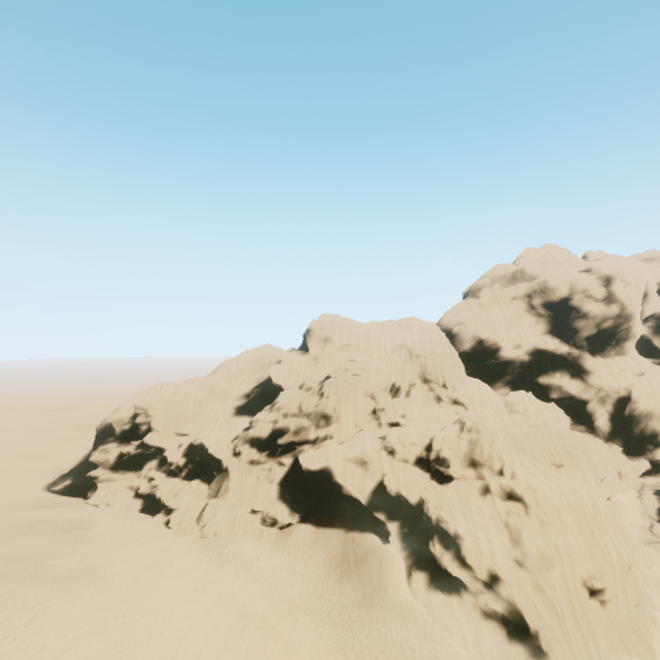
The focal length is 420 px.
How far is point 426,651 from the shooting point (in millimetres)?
29567

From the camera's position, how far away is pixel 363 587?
36486 mm

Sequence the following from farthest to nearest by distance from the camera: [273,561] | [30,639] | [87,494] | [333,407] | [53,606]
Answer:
[87,494], [333,407], [273,561], [53,606], [30,639]

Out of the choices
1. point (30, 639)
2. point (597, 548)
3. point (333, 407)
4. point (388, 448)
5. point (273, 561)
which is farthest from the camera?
point (333, 407)

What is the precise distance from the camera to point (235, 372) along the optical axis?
7971 centimetres

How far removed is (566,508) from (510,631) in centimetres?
1039

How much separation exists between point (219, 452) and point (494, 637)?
39.2 m

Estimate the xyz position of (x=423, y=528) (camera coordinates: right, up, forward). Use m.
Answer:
(8.84, -18.55, 39.62)

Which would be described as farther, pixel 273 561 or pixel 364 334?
pixel 364 334

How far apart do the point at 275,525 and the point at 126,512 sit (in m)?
22.8

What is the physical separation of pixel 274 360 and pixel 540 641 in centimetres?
5990

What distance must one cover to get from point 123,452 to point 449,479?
163 ft

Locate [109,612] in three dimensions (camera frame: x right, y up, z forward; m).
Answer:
(-14.80, -19.13, 30.32)

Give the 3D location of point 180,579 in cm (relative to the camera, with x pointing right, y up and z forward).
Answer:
(-1240, -2093, 3702)

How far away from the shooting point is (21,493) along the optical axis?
72019 mm

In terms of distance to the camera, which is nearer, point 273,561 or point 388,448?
point 273,561

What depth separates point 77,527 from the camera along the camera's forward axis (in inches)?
2060

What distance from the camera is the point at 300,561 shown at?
42.0 meters

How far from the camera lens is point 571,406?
253 feet

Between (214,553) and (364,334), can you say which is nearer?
(214,553)

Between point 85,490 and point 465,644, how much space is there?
60695 millimetres

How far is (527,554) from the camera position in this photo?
32.5 meters

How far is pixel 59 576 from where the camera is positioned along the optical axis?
3543 centimetres
